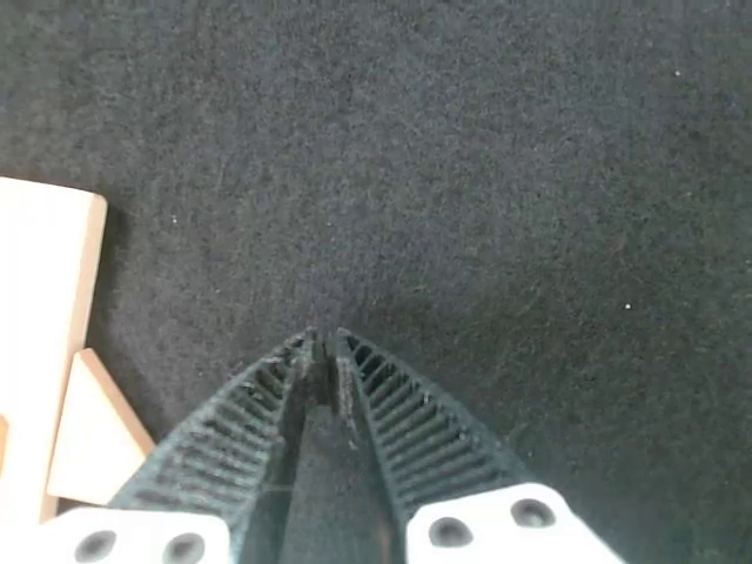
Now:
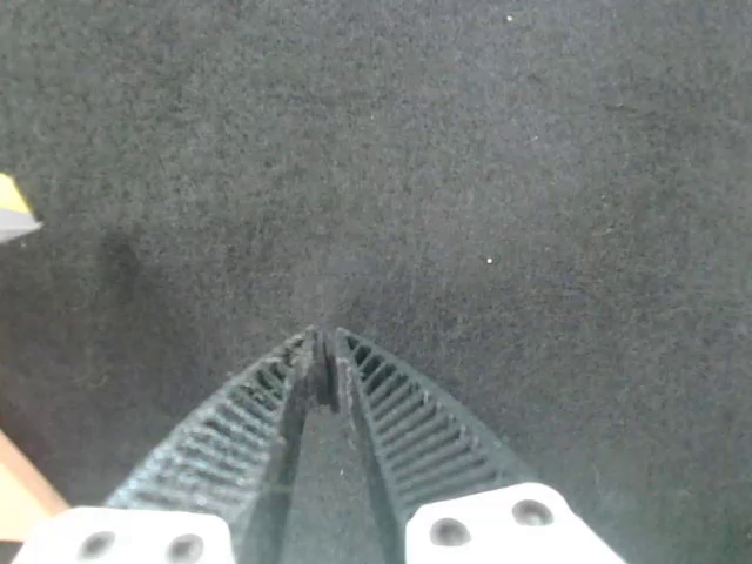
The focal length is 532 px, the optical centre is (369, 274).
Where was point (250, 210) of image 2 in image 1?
[402, 221]
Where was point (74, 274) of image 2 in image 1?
[222, 256]
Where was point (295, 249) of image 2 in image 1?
[439, 266]
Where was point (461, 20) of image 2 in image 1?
[633, 68]
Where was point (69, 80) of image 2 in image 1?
[245, 66]
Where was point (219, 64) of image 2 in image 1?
[392, 73]
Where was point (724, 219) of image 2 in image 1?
out of view
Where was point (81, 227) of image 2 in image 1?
[236, 212]
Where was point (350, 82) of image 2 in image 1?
[517, 111]
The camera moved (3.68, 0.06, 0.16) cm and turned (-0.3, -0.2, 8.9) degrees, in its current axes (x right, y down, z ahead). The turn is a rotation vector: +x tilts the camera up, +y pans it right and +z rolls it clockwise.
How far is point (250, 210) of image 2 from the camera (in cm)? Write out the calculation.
Match in image 1: (402, 221)
Lens distortion: small
Corrected for the turn = (402, 221) rotated by (0.3, 0.2, -8.9) degrees = (395, 214)
Parallax in x = 395 - 250 = 145 px
Pixels from centre = 395 - 369 = 26 px
Depth = (focal length × move right - pixels from centre × move ahead) / parallax = (532 × 3.68 - 26 × 0.16) / 145 = (1957.76 - 4.16) / 145 = 1953.6 / 145 = 13.5 cm
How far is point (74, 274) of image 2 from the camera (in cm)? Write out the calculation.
Match in image 1: (222, 256)
Lens distortion: small
Corrected for the turn = (222, 256) rotated by (0.3, 0.2, -8.9) degrees = (223, 276)
Parallax in x = 223 - 74 = 149 px
Pixels from centre = 223 - 369 = -146 px
Depth = (focal length × move right - pixels from centre × move ahead) / parallax = (532 × 3.68 - (-146) × 0.16) / 149 = (1957.76 - (-23.36)) / 149 = 1981.12 / 149 = 13.3 cm
